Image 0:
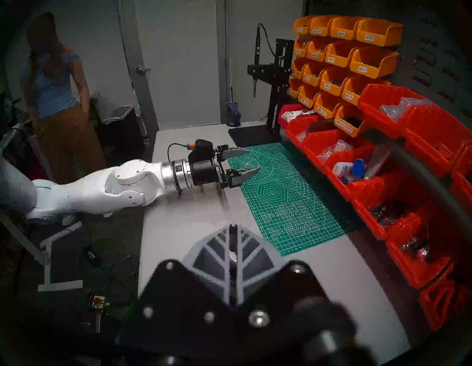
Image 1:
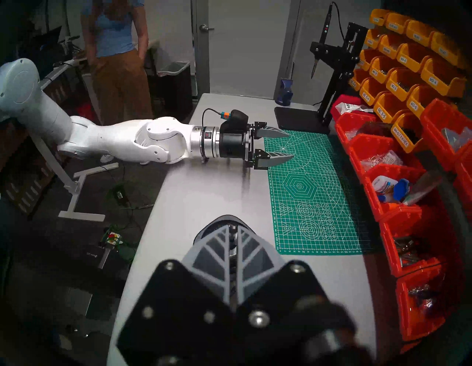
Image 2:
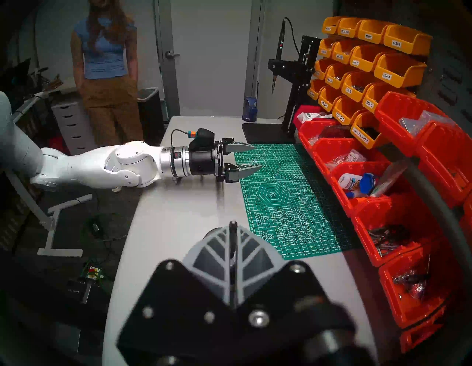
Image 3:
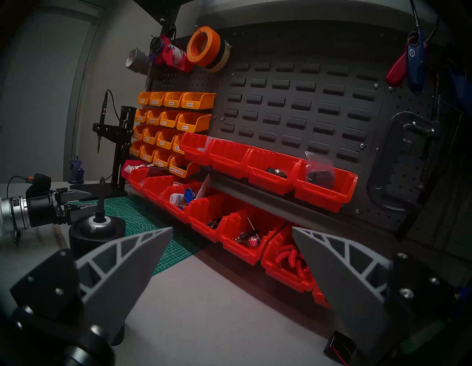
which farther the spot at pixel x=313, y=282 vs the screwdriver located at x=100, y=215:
spot at pixel x=313, y=282
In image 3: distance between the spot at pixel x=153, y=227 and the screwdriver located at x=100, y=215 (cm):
42
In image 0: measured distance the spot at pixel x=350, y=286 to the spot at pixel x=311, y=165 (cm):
41
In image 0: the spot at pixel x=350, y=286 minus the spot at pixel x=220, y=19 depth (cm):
-133
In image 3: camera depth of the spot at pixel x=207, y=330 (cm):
29
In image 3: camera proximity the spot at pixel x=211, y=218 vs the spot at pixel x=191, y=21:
spot at pixel x=211, y=218
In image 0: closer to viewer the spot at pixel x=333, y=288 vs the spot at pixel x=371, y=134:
spot at pixel x=333, y=288
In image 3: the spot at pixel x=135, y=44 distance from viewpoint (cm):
110
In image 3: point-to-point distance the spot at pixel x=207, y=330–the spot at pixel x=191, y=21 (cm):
120
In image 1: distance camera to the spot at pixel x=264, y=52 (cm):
187
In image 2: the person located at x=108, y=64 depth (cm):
102
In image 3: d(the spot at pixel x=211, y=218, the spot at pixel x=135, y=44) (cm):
138
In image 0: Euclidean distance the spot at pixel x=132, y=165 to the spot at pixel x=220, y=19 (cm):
210
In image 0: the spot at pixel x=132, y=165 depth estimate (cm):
40
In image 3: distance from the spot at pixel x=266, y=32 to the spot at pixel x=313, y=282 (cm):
68
